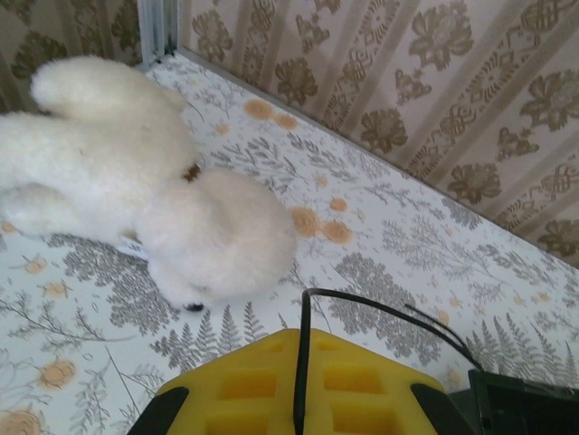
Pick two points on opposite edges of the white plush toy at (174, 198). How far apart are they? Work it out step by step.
Physical span ≈ 22.3 cm
Endpoints: (6, 115), (293, 257)
Span in the image = sqrt((293 - 6)^2 + (257 - 115)^2) = 320 px
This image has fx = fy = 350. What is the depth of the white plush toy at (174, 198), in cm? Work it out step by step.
Depth = focal length * physical span / span in the image = 350 * 22.3 / 320 = 24.4 cm
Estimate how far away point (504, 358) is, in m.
0.357
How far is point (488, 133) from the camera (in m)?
0.422
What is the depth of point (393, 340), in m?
0.337
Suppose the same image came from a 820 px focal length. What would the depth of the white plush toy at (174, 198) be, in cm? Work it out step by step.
Depth = focal length * physical span / span in the image = 820 * 22.3 / 320 = 57.1 cm
